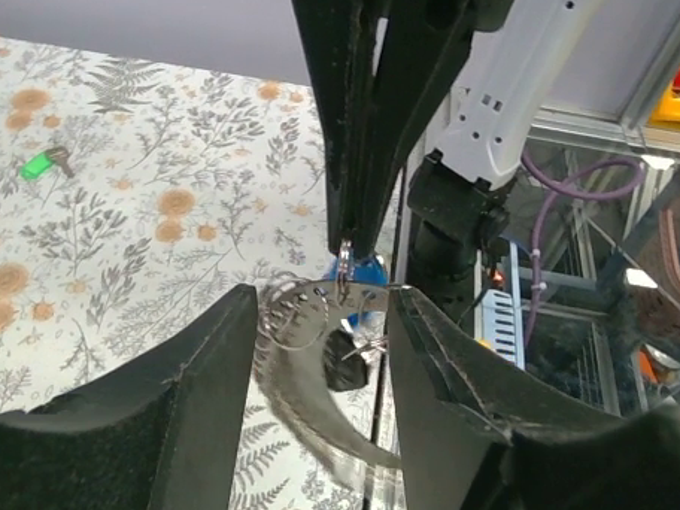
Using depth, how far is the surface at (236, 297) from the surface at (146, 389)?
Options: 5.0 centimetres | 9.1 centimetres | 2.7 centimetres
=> 5.0 centimetres
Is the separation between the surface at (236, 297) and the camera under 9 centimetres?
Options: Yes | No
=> No
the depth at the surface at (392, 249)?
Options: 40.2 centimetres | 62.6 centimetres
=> 62.6 centimetres
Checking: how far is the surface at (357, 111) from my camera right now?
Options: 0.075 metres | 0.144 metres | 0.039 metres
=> 0.144 metres
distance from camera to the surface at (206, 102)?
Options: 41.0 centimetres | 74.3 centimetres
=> 74.3 centimetres
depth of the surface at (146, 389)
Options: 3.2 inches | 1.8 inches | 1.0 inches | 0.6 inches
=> 3.2 inches
